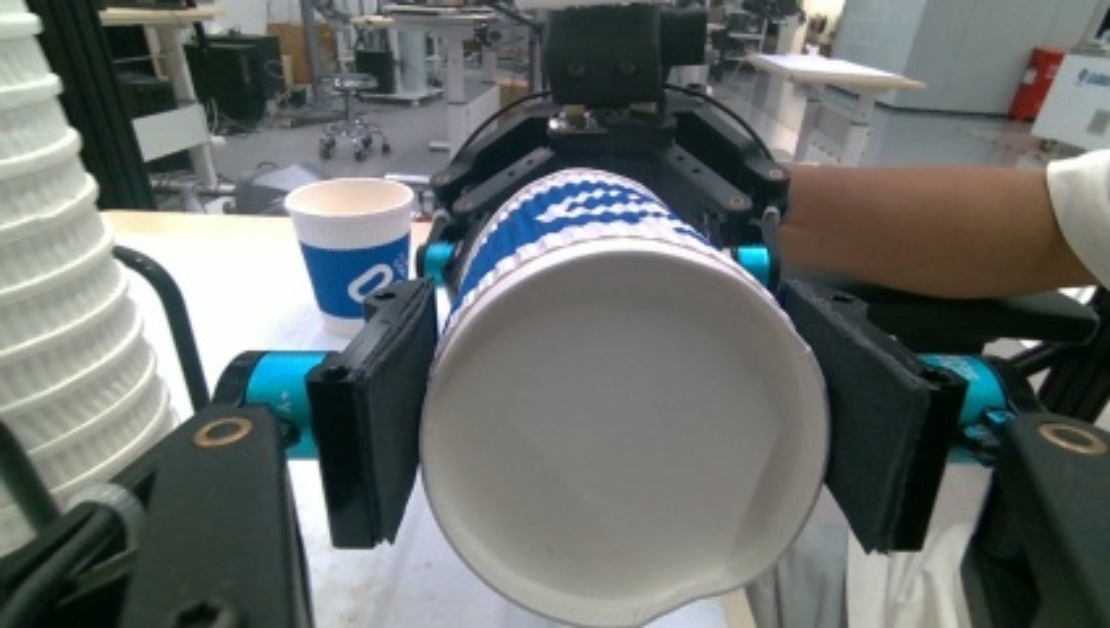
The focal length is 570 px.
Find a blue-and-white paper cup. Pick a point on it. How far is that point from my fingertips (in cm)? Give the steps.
Where the fingertips would meet: at (607, 344), depth ≈ 11.2 cm
Blue-and-white paper cup: at (626, 427), depth ≈ 8.0 cm
Forward = object depth − fingertip depth = 8.0 − 11.2 = -3.2 cm
Right of the fingertips ≈ 0.0 cm
Down from the fingertips ≈ 1.0 cm
Total distance = √(forward² + right² + down²) = √((-3.2)² + 0.0² + 1.0²) = 3.4 cm
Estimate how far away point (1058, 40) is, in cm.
414.5
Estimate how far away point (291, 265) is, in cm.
48.7
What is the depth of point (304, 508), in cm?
24.4
